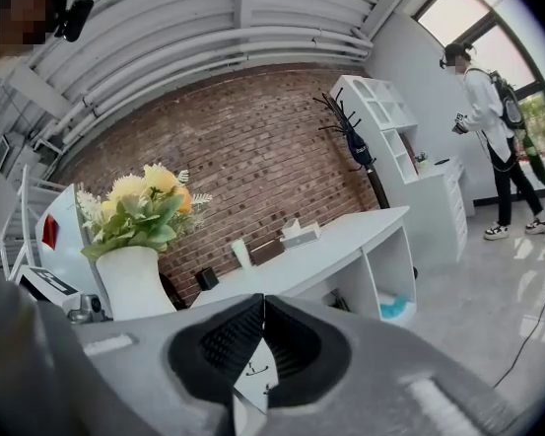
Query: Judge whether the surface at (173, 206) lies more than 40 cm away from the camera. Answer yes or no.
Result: no
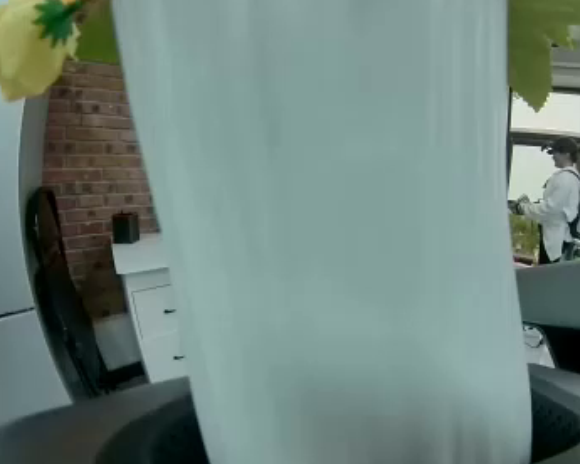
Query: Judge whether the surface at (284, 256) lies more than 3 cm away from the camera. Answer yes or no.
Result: yes
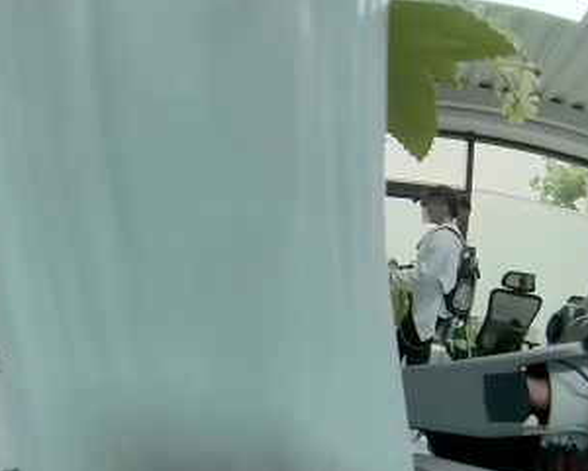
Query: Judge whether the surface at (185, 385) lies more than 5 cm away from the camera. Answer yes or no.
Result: yes
